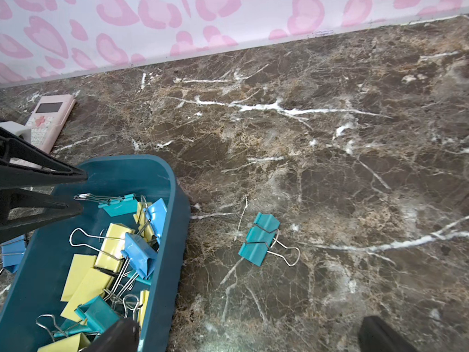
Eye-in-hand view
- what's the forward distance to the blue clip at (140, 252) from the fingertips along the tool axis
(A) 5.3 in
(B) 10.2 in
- A
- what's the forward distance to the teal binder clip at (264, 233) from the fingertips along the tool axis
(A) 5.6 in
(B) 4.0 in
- A
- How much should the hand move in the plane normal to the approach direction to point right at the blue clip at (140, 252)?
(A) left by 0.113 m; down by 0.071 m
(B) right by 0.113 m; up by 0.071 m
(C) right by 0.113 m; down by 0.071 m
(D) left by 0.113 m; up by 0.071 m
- A
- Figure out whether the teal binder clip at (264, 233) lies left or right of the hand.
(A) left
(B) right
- B
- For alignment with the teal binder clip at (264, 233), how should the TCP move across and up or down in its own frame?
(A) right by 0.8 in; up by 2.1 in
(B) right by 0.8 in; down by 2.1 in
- B
